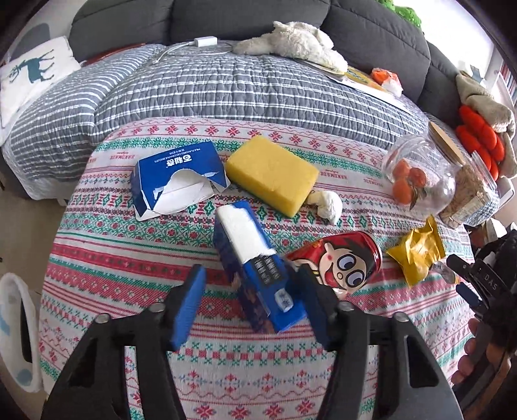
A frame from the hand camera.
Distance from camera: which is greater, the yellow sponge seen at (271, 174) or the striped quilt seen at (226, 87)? The striped quilt.
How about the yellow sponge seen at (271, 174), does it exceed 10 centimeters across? No
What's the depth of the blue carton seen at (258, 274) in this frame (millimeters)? Close to 113 millimeters.
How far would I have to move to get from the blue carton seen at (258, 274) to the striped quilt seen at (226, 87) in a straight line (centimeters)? My estimate is 28.5 centimeters.
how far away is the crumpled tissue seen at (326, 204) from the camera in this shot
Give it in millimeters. Maybe 198 millimeters.
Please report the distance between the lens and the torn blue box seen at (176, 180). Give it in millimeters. It's 189 millimeters away.
